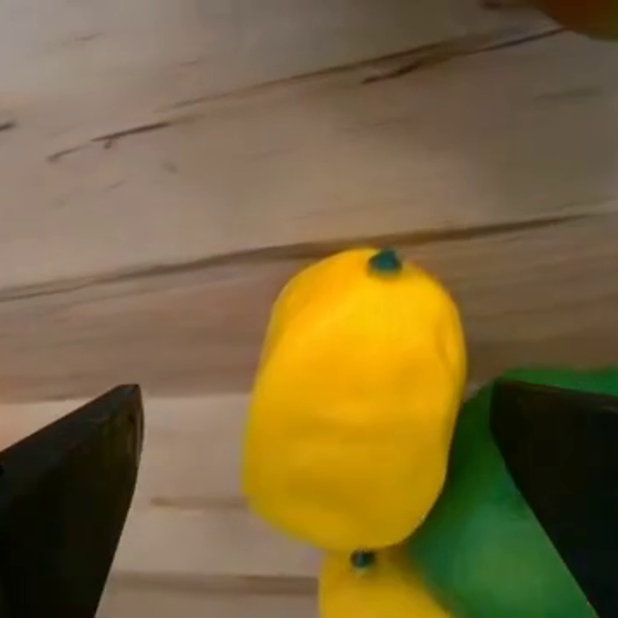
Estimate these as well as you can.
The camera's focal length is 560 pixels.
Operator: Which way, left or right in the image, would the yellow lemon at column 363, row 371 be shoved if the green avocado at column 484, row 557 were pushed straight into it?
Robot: Left
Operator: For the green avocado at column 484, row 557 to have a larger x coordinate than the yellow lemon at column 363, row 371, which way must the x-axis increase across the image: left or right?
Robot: Right
